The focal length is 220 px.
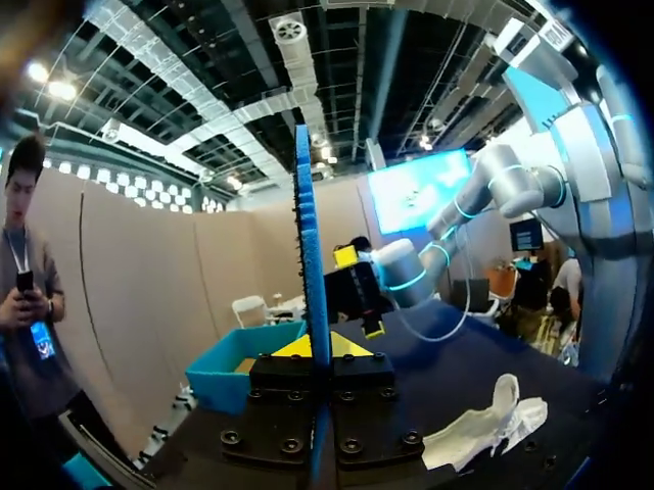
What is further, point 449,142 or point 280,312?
point 449,142

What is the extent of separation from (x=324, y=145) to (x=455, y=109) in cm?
409.7

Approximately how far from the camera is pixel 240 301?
2462mm

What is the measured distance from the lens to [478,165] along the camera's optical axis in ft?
1.325

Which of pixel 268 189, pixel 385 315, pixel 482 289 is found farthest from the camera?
pixel 268 189

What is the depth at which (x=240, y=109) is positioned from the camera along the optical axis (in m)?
3.515

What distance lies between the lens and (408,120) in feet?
16.909

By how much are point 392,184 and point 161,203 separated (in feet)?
20.223

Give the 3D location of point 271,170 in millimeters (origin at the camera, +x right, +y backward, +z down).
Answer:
(-1601, -5986, -2348)

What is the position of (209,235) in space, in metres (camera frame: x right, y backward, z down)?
(-1.370, -2.311, -0.175)

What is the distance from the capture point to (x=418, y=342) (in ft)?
2.144

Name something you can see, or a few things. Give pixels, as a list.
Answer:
- insole (308,256)

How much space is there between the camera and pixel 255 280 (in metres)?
2.781

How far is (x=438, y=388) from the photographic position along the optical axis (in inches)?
15.19

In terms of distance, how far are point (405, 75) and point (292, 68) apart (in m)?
2.600

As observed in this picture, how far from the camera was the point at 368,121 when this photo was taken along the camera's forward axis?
17.393ft

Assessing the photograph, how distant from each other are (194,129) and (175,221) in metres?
3.127

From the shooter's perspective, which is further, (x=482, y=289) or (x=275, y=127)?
(x=275, y=127)
